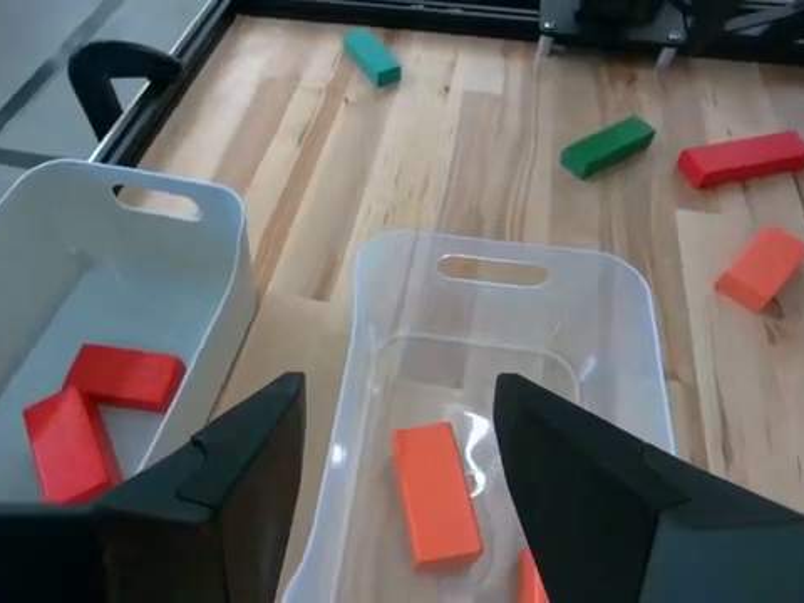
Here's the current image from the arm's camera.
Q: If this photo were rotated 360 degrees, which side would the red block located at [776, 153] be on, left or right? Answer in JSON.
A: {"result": "right"}
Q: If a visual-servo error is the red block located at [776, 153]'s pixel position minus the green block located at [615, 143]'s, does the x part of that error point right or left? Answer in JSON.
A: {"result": "right"}
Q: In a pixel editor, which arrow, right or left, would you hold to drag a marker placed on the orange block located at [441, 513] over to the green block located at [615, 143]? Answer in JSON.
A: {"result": "right"}
